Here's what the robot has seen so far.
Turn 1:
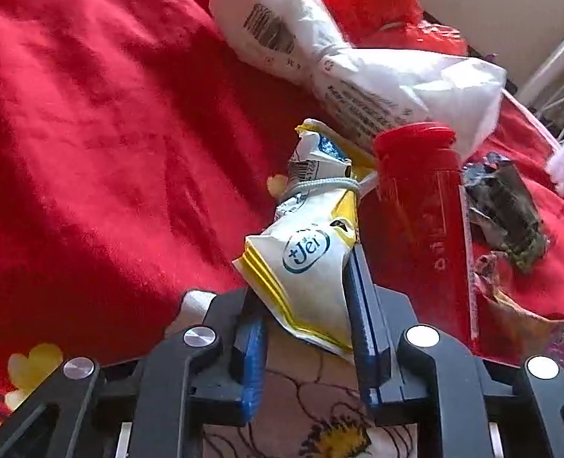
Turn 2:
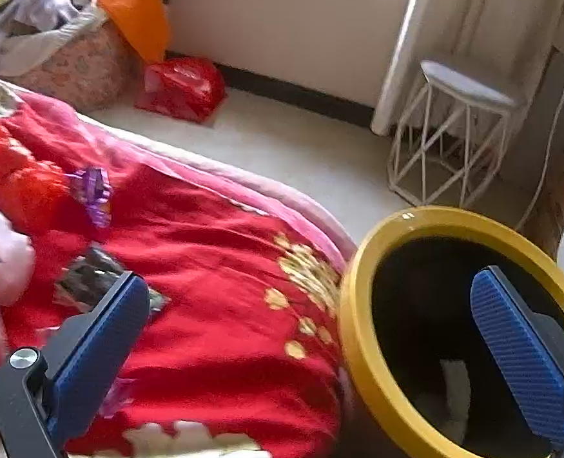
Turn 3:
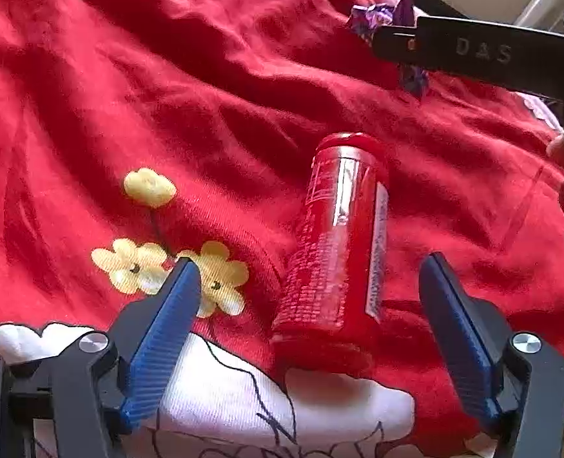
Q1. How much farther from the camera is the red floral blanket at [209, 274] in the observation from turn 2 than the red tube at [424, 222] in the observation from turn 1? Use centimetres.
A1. 17.8 centimetres

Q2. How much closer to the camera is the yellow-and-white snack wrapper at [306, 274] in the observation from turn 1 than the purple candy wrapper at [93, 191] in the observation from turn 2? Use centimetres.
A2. 21.5 centimetres

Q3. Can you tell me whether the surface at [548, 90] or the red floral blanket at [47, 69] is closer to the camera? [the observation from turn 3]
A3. The surface at [548, 90]

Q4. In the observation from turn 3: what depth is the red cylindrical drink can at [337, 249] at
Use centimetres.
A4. 12.6 centimetres

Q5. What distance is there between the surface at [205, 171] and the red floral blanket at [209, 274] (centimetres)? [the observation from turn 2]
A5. 15.0 centimetres

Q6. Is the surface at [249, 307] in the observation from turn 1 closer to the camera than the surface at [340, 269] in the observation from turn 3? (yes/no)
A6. Yes

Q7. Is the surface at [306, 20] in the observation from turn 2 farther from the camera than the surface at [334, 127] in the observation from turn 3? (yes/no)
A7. Yes

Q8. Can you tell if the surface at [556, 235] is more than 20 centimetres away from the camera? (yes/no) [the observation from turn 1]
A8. Yes

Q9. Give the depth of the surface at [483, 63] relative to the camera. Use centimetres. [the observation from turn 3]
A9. 10.5 centimetres

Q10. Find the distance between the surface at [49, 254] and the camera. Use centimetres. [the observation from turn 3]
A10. 11.3 centimetres

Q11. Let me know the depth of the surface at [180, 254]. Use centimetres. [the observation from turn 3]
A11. 13.5 centimetres

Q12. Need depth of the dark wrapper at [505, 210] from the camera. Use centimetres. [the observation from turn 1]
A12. 20.8 centimetres

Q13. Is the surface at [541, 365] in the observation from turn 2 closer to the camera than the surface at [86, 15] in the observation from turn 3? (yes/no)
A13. Yes

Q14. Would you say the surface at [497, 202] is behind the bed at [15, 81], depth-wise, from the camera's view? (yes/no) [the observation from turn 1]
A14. Yes

